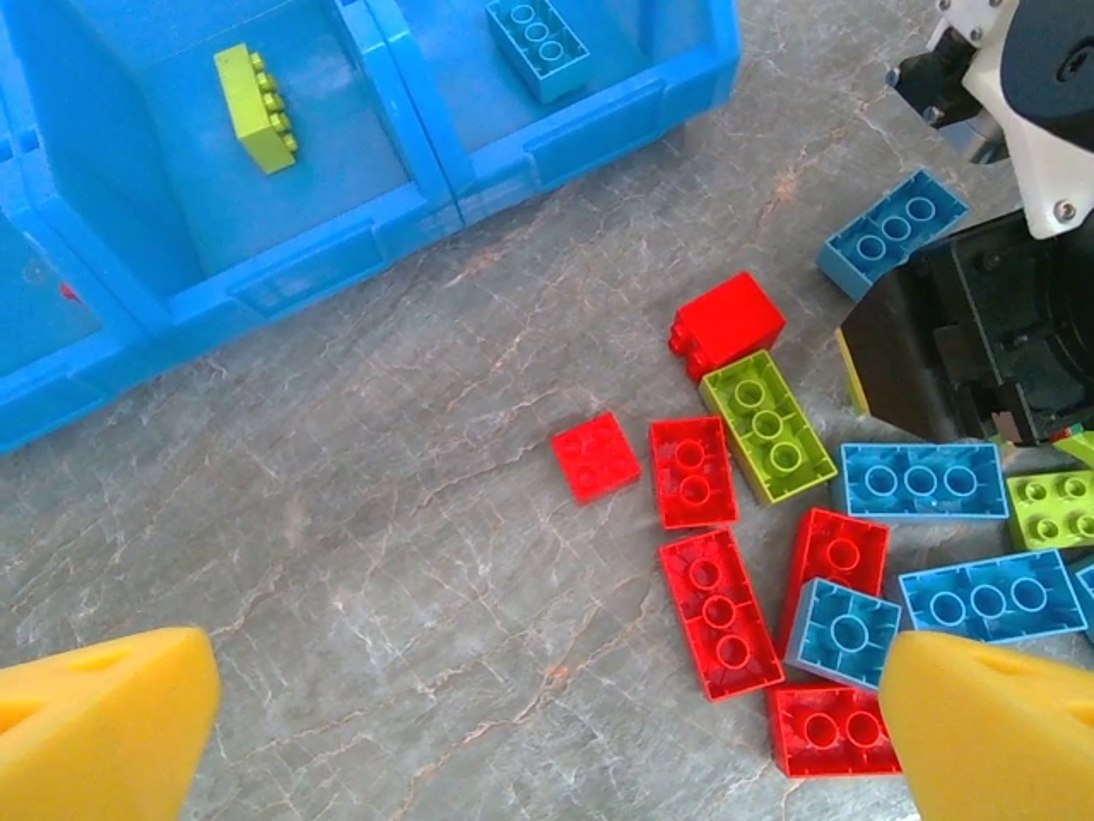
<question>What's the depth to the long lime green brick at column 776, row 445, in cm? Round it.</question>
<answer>29 centimetres</answer>
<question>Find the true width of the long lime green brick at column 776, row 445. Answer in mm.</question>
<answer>35 millimetres</answer>
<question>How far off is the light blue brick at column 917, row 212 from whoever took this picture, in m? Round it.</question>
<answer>0.33 metres</answer>
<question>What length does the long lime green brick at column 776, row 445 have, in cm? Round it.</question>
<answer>6 centimetres</answer>
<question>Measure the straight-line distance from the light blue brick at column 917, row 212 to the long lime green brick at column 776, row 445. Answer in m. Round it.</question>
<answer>0.14 metres</answer>
